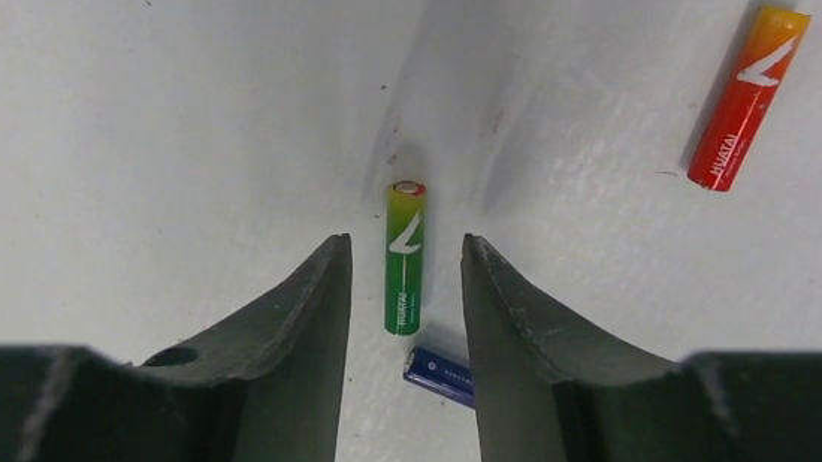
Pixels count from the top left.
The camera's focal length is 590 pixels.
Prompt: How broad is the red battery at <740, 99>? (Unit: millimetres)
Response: ~11 millimetres

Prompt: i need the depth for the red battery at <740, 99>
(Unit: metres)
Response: ~0.131 metres

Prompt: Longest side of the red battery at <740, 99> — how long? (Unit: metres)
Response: ~0.042 metres

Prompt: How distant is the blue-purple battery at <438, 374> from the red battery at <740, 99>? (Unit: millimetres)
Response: ~107 millimetres

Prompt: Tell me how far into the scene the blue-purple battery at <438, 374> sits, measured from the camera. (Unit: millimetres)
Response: ~169 millimetres

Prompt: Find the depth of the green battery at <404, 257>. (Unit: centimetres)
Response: ~15.4 centimetres

